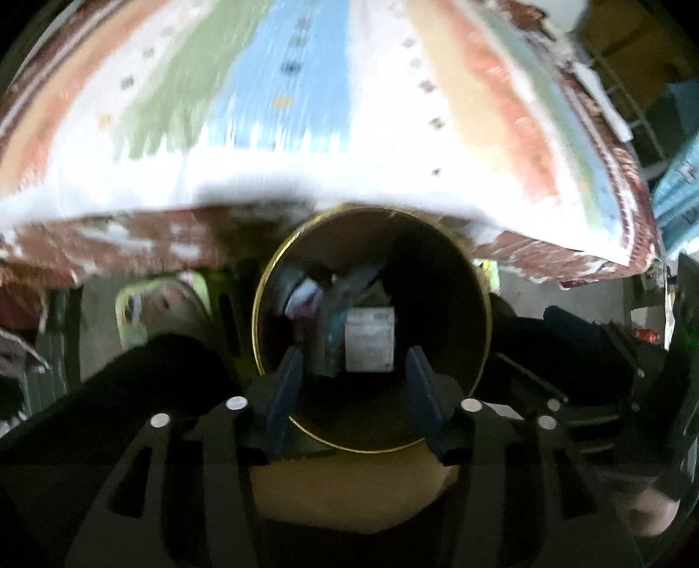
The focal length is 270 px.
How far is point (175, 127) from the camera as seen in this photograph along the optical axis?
0.158m

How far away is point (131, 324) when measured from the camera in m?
0.378

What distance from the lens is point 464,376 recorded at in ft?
0.911

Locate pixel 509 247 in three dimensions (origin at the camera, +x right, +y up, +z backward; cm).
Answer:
(22.1, 5.8, -33.3)

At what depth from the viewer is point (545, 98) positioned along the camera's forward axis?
34.7 cm

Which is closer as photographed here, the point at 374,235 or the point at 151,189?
the point at 151,189

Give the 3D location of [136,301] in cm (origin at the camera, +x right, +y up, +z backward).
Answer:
(-41.3, -2.3, -38.7)

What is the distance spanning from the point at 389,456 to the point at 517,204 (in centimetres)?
32.4

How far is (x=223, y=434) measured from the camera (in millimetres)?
62

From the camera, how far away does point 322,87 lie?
193 millimetres

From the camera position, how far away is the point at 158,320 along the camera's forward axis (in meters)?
0.355

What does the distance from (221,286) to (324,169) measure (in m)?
0.379

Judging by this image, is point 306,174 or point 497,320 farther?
point 497,320

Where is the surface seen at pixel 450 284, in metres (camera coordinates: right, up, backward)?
(0.121, 0.005, -0.320)

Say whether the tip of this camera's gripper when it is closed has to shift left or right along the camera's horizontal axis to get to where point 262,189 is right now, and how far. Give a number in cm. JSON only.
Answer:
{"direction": "left", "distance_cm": 7.4}

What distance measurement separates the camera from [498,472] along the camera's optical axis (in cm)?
4.8

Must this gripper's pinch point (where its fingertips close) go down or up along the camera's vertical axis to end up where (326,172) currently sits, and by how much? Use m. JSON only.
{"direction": "up", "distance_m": 0.130}

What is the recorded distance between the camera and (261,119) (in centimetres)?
17.4

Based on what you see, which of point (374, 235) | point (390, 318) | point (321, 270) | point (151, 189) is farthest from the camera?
point (321, 270)

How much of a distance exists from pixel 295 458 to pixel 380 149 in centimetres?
31.9

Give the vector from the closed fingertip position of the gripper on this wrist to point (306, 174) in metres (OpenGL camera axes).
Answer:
(-0.038, 0.128, -0.071)

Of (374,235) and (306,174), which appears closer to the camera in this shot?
(306,174)

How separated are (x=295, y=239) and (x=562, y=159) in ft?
1.414

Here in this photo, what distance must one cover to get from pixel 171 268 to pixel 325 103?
0.432 metres

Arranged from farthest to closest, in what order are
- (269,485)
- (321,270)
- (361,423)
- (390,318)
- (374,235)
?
1. (321,270)
2. (390,318)
3. (374,235)
4. (361,423)
5. (269,485)

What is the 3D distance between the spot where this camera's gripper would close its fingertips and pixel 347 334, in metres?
0.245

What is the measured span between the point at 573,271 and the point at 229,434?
655mm
